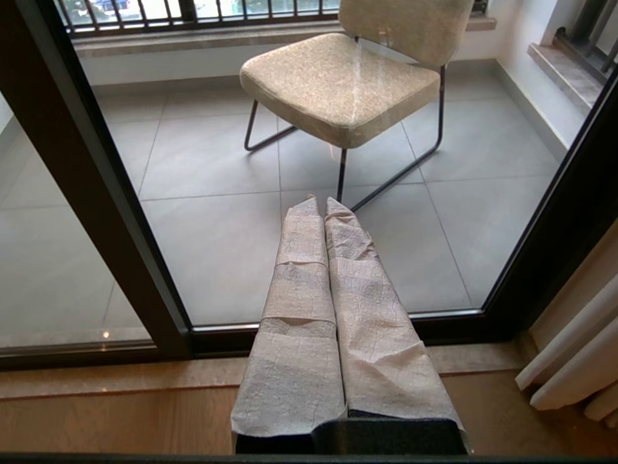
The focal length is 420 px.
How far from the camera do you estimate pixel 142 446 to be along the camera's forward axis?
1056 millimetres

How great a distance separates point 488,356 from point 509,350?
0.219 feet

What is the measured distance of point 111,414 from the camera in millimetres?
1114

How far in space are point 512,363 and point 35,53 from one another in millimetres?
1320

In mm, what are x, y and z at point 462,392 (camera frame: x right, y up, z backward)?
(425, -448, -1170)

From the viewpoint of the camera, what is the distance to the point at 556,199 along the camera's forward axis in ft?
2.77

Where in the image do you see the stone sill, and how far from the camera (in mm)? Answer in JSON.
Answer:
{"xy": [67, 380], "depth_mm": 1172}

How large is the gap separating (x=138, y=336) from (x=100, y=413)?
8.79 inches

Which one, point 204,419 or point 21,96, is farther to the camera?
point 204,419

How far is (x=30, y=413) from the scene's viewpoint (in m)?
1.11

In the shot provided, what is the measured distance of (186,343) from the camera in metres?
1.17

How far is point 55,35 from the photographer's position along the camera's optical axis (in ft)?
1.92

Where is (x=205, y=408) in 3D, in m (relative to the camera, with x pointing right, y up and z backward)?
(-0.286, -0.490, -1.131)

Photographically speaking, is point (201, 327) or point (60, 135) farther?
point (201, 327)

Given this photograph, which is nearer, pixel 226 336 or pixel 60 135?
pixel 60 135

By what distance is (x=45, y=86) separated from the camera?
58.7 cm

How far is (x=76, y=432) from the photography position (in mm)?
1081

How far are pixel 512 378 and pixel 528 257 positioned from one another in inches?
16.51
